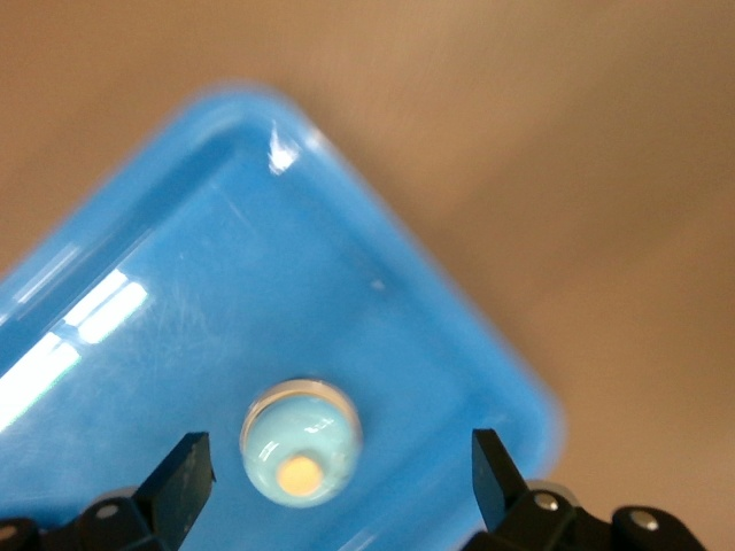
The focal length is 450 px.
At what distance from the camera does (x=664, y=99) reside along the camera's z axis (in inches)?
10.24

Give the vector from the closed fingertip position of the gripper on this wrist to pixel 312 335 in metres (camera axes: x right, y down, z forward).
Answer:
(-0.022, -0.026, 0.093)

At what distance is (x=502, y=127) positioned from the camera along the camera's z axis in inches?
9.88

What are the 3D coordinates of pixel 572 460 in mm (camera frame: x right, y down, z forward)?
(136, 123, 295)

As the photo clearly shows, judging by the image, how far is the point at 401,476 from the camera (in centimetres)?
27.6

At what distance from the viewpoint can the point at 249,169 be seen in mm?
235

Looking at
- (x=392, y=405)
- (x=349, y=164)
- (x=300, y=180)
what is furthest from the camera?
(x=392, y=405)

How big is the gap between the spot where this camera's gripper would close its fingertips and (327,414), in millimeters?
79

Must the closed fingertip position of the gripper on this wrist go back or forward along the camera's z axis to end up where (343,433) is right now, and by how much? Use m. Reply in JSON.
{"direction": "forward", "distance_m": 0.073}

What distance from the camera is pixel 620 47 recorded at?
252mm

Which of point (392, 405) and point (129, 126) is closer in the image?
point (129, 126)

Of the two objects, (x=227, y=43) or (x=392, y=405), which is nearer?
(x=227, y=43)

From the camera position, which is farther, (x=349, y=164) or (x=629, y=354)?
(x=629, y=354)

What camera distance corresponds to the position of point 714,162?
0.271 meters

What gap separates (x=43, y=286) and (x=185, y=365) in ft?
0.263

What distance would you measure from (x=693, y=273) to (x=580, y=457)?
5.54 inches

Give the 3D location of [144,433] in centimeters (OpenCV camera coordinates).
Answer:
(-12.9, 8.9, 25.3)

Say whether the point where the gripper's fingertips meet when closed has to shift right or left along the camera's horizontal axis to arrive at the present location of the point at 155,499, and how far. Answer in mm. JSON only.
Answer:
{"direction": "left", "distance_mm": 44}

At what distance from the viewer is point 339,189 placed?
8.45 inches

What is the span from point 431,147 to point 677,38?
6.22 inches

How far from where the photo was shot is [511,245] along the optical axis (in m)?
0.264

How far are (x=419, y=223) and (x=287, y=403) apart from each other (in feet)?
0.409

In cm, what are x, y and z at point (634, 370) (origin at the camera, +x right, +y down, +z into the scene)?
(17.4, 6.1, 29.0)

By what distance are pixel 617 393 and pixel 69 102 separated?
361mm

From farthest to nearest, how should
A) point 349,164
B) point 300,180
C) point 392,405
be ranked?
point 392,405 → point 349,164 → point 300,180

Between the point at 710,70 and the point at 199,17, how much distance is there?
29.0 centimetres

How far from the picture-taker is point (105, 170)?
0.228 m
